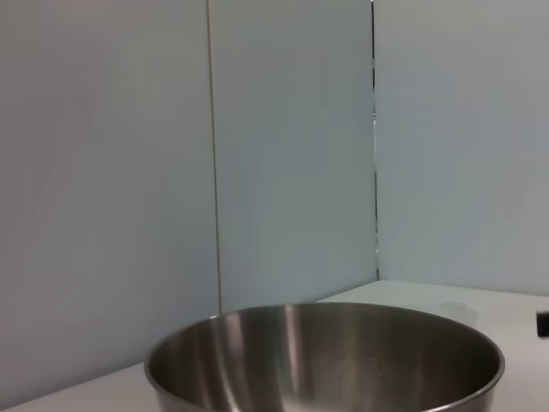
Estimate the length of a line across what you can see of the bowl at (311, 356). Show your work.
True span ≈ 21.0 cm
Edge pixels: (147, 357), (503, 357)
Span in the image = 503 − 147 = 356 px
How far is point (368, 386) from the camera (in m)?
0.41
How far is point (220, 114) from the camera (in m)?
0.66
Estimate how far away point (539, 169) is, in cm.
76.5
